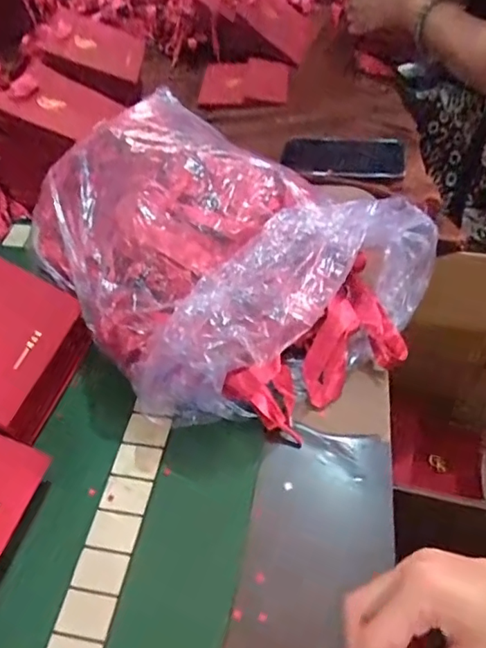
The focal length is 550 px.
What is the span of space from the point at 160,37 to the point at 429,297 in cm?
74.2

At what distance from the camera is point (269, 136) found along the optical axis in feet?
2.620

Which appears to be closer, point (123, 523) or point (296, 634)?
point (296, 634)

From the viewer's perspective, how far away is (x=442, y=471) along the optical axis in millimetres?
938

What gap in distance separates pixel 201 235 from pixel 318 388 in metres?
0.173

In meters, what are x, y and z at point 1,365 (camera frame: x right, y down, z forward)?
(-0.208, 0.036, 0.471)

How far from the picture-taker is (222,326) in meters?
0.436

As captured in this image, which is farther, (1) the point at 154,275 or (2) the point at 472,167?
(2) the point at 472,167

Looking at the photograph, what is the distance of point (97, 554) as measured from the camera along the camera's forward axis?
422mm

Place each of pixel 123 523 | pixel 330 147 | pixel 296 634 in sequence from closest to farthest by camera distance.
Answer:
pixel 296 634 < pixel 123 523 < pixel 330 147

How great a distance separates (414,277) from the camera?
0.532m

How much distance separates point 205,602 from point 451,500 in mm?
265

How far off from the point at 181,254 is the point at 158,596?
27.6cm

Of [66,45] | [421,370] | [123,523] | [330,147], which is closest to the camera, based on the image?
[123,523]

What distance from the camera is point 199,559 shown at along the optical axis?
424mm

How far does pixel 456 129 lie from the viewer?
87.1 cm

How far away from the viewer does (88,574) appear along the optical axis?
0.413 metres

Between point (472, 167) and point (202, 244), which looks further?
point (472, 167)

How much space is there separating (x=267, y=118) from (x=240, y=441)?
50.7cm

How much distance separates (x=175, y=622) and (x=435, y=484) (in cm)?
64.5

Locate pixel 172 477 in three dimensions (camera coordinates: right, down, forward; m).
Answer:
(-0.059, 0.129, 0.458)

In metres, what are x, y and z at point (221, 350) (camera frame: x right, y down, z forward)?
(-0.017, 0.021, 0.431)

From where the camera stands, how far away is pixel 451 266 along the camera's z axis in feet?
2.479
